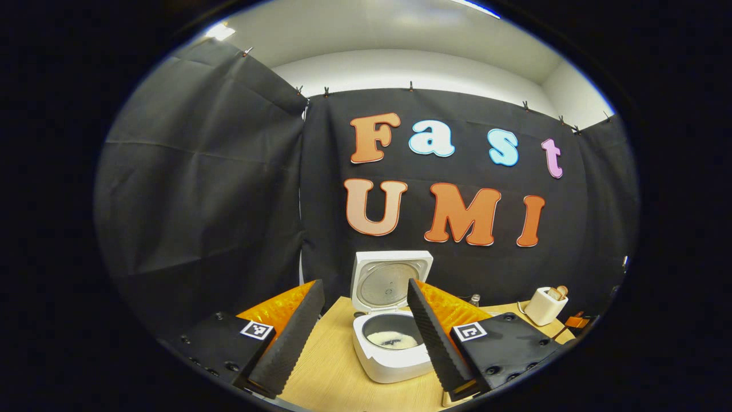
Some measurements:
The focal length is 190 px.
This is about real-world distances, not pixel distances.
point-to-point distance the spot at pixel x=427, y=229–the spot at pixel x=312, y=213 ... 646 mm
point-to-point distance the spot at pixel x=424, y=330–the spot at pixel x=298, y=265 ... 1085 mm
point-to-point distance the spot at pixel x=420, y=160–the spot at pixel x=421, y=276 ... 621 mm
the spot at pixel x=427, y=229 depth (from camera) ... 834 mm
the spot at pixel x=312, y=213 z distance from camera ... 1041 mm
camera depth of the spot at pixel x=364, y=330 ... 434 mm
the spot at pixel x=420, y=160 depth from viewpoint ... 852 mm
